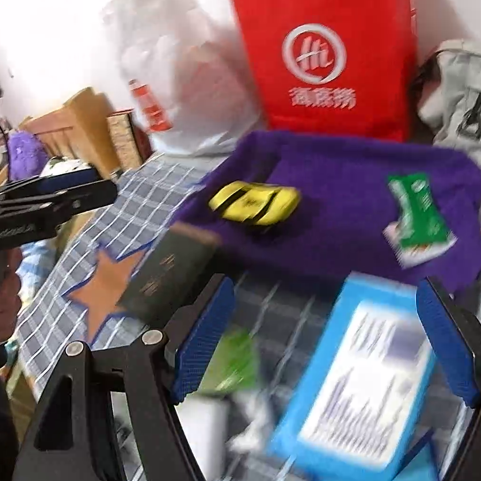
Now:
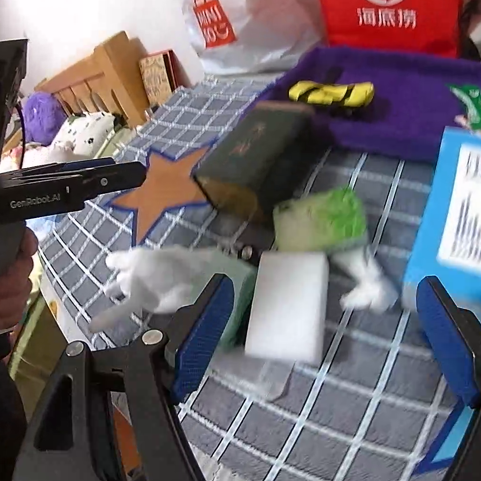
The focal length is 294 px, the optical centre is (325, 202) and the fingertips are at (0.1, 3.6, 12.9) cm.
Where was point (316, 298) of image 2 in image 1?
[208, 442]
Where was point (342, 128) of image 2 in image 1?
[253, 254]
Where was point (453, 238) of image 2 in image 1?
[317, 421]
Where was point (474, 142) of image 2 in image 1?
[376, 297]
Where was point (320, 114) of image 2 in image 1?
[233, 235]
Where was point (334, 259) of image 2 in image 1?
[234, 398]
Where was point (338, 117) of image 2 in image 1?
[251, 239]
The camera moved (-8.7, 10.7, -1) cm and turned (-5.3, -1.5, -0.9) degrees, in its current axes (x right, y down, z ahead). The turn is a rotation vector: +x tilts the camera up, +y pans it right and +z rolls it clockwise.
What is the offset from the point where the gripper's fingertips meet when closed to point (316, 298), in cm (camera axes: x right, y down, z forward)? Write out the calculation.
In image 1: (208, 442)
Lens distortion: too large to triangulate
Depth: about 19.4 cm
Right of the camera: about -0.6 cm
Down from the camera: about 6.6 cm
Offset = (right, down, depth) - fingertips = (-0.6, 6.6, 19.4) - (0.1, 3.6, 12.9) = (-0.7, 3.0, 6.5) cm
Would closing now pinch that exact spot? no
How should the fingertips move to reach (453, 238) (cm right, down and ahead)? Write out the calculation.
In image 1: (317, 421)
Lens distortion: too large to triangulate
Depth: about 18.1 cm
Right of the camera: about 8.5 cm
Down from the camera: about 2.4 cm
Offset = (right, down, depth) - fingertips = (8.5, 2.4, 18.1) - (0.1, 3.6, 12.9) = (8.4, -1.2, 5.2) cm
Would closing now pinch that exact spot? no
